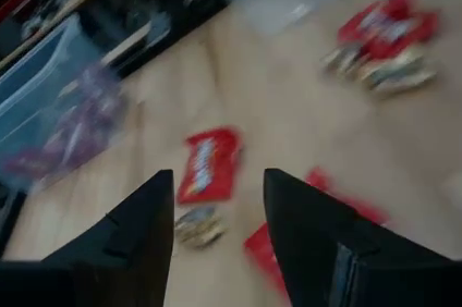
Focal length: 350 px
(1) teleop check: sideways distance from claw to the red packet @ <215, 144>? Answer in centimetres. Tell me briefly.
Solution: Maybe 2.2 centimeters to the right.
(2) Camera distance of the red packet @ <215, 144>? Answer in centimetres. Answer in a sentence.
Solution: I'd estimate 35.4 centimeters.
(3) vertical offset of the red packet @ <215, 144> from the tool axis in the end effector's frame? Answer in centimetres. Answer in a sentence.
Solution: Move the gripper 8.5 centimeters down.
